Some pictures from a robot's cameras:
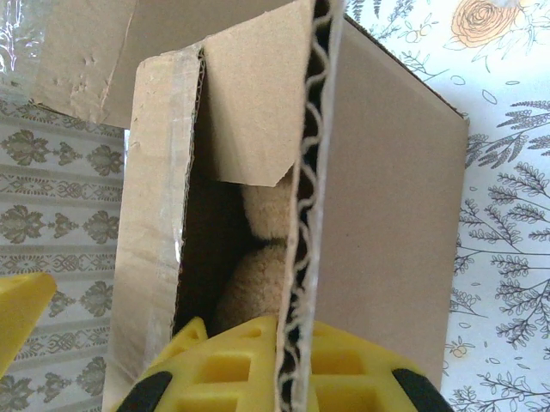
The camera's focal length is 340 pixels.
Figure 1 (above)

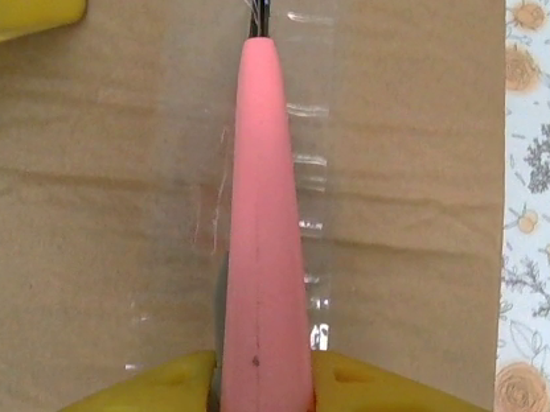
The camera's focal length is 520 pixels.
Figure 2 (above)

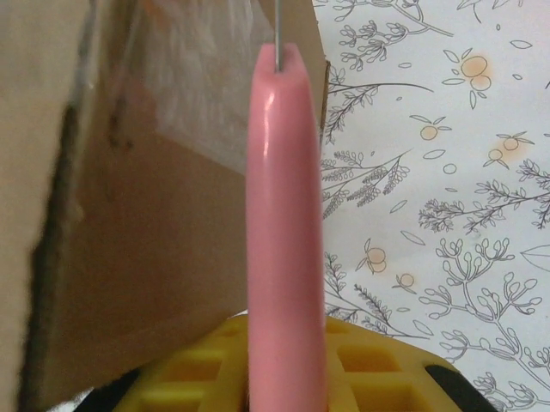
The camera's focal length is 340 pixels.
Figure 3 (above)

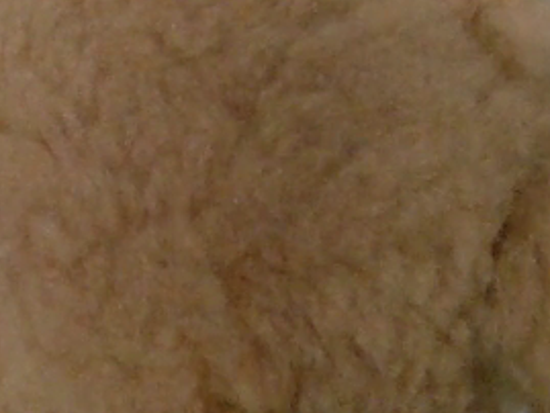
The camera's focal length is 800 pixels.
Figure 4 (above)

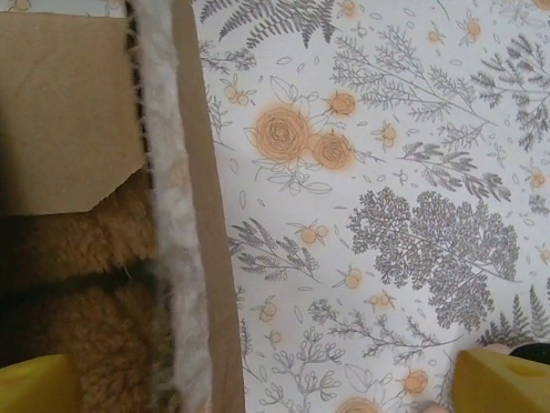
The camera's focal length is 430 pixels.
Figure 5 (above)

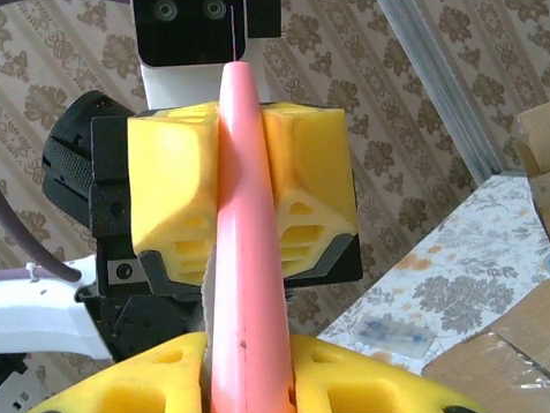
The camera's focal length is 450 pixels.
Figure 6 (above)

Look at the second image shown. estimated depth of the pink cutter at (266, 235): 0.085 m
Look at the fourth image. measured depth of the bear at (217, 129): 0.077 m
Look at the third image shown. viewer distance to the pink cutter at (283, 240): 0.052 m
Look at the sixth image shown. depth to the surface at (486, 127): 0.887 m
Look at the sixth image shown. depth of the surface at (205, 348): 0.083 m
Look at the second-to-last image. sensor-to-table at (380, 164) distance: 0.344 m
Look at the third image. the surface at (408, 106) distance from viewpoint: 0.188 m
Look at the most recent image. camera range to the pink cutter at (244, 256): 0.082 m
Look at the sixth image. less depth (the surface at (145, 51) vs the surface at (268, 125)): The surface at (268, 125)
